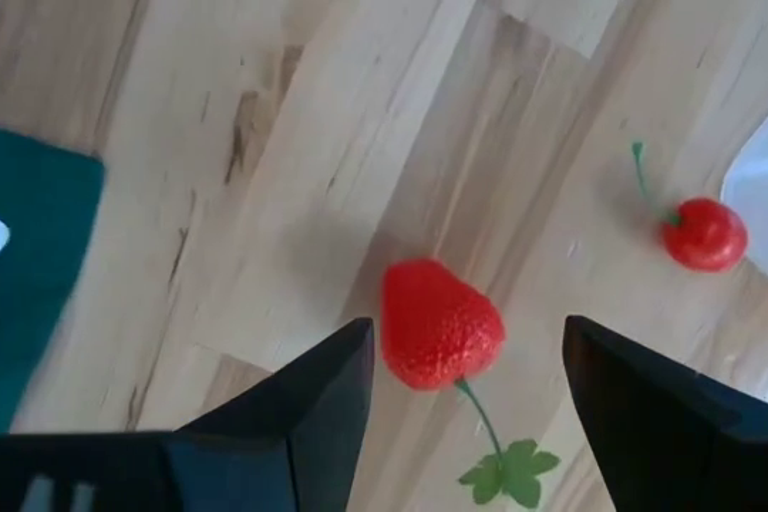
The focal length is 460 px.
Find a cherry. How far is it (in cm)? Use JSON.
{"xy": [704, 233], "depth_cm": 15.4}
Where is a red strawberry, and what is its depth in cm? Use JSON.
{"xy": [441, 326], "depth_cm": 13.2}
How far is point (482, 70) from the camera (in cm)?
16.1
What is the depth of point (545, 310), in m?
0.178
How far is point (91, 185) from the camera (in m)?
0.154
